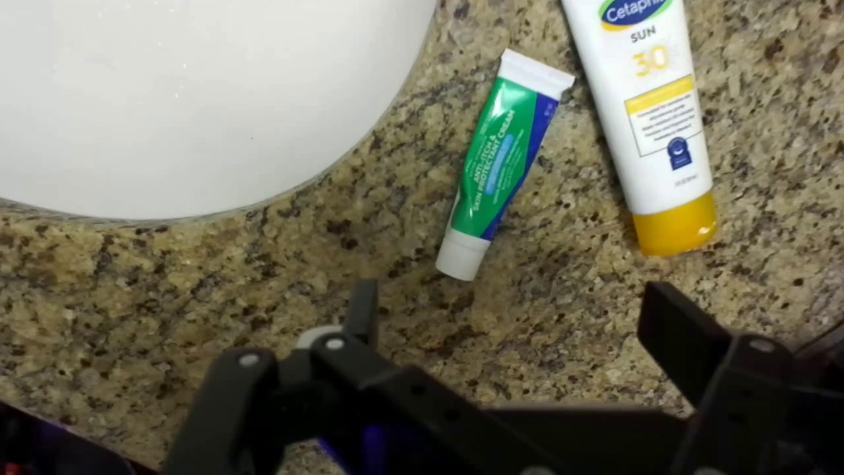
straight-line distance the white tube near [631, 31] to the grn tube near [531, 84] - 2.0 inches
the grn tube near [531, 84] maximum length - 4.5 inches
